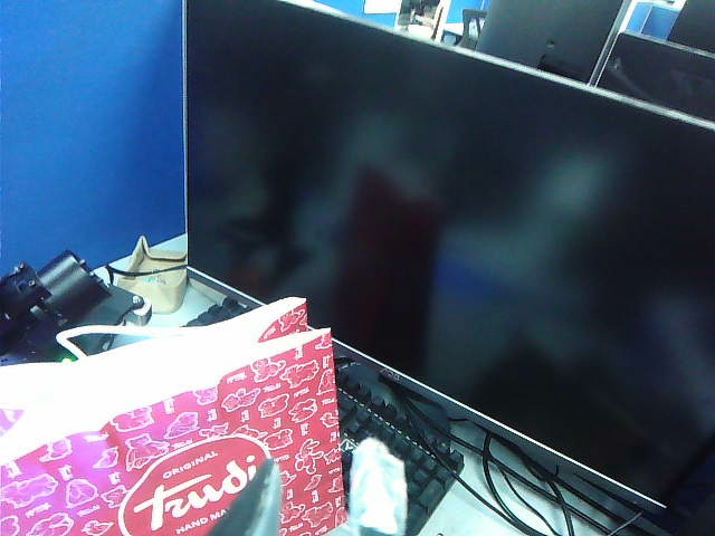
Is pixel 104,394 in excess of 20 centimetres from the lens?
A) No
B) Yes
B
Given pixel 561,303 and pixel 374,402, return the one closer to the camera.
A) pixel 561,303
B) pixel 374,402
A
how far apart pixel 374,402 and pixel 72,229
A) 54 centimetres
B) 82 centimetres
A
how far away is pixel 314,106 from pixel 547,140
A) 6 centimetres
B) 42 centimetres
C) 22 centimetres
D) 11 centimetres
C
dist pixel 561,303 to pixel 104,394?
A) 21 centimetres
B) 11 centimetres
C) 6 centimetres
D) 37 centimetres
D
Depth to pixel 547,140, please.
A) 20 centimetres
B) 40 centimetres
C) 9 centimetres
B
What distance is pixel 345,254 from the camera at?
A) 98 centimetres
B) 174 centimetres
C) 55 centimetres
C
